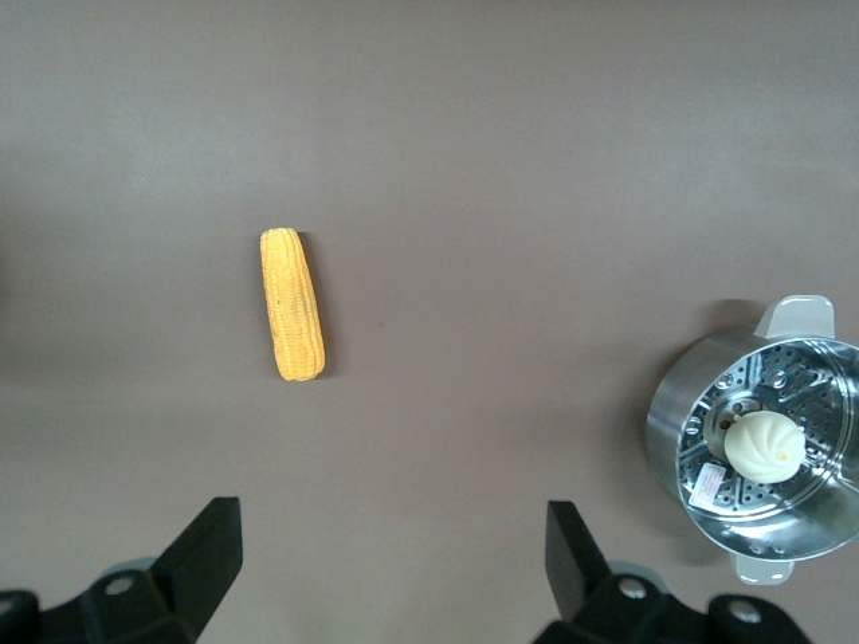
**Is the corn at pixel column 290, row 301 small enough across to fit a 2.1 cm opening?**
nope

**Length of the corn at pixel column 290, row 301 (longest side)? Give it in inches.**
6.1 in

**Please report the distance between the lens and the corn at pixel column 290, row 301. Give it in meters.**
0.510 m

